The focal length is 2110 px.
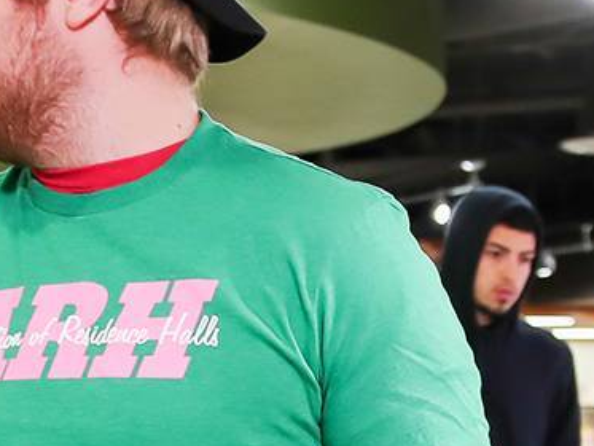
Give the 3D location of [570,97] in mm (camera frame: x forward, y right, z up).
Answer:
(12325, 1575, 719)

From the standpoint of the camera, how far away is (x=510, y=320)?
429cm

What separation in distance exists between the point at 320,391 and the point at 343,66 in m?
6.09

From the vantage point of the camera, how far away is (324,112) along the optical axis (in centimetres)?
847

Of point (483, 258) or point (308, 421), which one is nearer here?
point (308, 421)

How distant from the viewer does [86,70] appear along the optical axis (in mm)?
1579

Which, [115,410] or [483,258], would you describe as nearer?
[115,410]

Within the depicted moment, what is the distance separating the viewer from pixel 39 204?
1.60 metres

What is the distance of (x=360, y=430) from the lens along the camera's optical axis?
1485 mm

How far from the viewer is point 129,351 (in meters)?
1.48

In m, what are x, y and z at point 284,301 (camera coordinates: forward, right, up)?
(1.49, -0.01, -0.06)

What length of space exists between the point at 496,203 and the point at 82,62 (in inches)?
104

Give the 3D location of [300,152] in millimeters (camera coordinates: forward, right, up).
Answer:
(10414, 12, 347)

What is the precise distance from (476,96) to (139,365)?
1127 cm

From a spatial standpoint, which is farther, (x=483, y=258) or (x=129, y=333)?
(x=483, y=258)

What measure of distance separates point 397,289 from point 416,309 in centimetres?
2

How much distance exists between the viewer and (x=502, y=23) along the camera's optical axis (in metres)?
9.88

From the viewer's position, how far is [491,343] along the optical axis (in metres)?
4.28

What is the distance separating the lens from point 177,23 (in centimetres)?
162

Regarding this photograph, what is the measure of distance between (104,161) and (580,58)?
10.5m

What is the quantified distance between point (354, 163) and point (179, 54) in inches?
520
